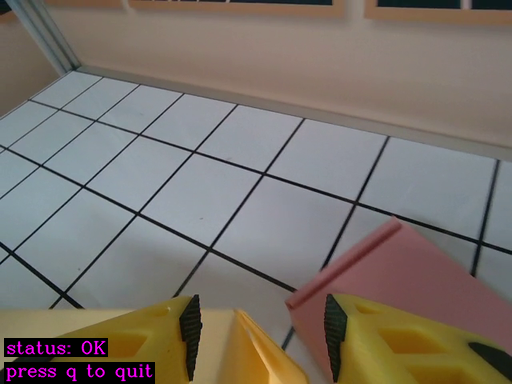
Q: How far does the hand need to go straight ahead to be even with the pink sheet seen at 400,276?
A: 8.7 centimetres
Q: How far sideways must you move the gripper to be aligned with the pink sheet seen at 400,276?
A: 8.9 centimetres right
